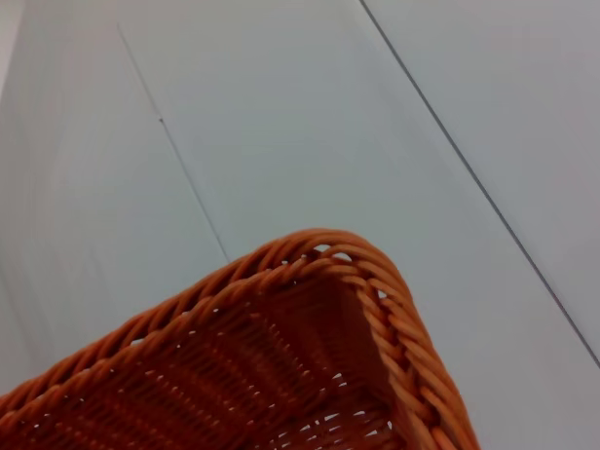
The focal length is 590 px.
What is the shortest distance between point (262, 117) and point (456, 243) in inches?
9.68

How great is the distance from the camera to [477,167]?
0.524m

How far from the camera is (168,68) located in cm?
70.1

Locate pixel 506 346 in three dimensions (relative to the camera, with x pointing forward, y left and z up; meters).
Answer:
(0.514, -0.179, -0.106)

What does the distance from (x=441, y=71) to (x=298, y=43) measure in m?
0.162

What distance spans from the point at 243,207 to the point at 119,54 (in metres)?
0.272

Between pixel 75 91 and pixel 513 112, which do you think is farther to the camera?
pixel 75 91

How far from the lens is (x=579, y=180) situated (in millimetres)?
474

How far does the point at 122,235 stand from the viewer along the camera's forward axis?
2.340 feet

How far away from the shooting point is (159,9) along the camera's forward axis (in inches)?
28.60

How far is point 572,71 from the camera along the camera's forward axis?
48.6cm

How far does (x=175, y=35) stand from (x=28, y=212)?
0.306 meters

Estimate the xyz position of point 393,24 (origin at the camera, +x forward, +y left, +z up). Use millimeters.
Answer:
(575, -91, 195)

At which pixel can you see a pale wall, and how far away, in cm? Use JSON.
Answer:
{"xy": [285, 117], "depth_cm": 62.2}

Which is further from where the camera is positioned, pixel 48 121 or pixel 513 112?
pixel 48 121

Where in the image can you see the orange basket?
(314, 369)

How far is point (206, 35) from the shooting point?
681mm

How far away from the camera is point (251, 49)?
64.9 centimetres
